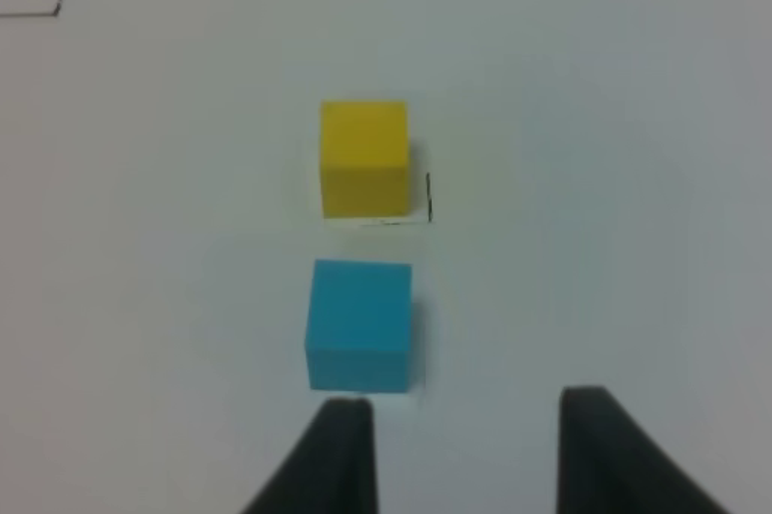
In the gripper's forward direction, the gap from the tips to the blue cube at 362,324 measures 22.0 centimeters.
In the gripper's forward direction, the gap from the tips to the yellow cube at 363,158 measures 29.2 centimeters.
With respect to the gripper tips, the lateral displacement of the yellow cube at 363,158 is 2.3 centimeters left.
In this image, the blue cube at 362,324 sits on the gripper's left.
